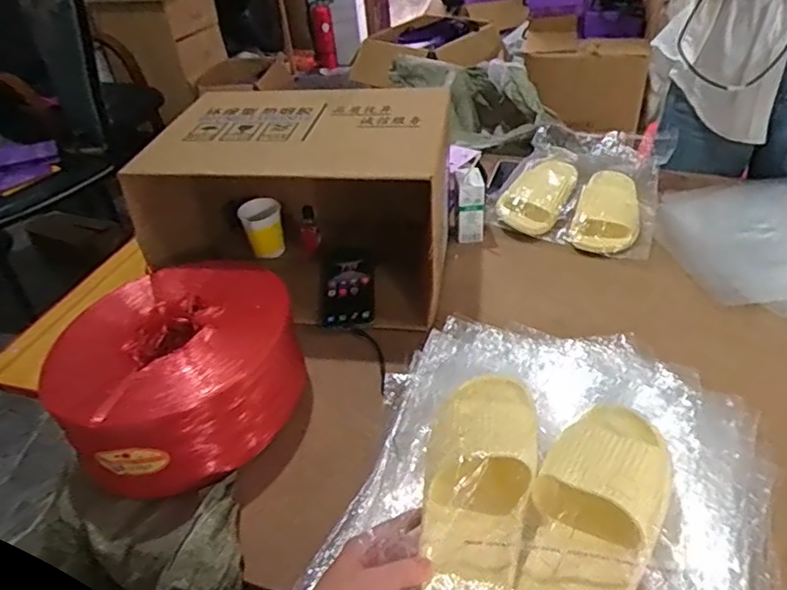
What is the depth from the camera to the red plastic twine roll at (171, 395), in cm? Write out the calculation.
Edge pixels: (40, 380), (306, 380)
Actual size across the line of sight ~ 31.8 cm
Apparent size = 306 - 40 = 266 px
Focal length ~ 580 px
Distance from the camera = focal length * actual size / apparent size = 580 * 31.8 / 266 = 69.3 cm
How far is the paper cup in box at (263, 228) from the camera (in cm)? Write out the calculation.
Edge pixels: (261, 197), (261, 258)
Actual size across the line of sight ~ 9.7 cm
Apparent size = 258 - 197 = 61 px
Distance from the camera = focal length * actual size / apparent size = 580 * 9.7 / 61 = 92.2 cm
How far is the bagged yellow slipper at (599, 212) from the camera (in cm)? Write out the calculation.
Edge pixels: (604, 170), (604, 255)
Actual size across the line of sight ~ 14.3 cm
Apparent size = 255 - 170 = 85 px
Distance from the camera = focal length * actual size / apparent size = 580 * 14.3 / 85 = 97.6 cm
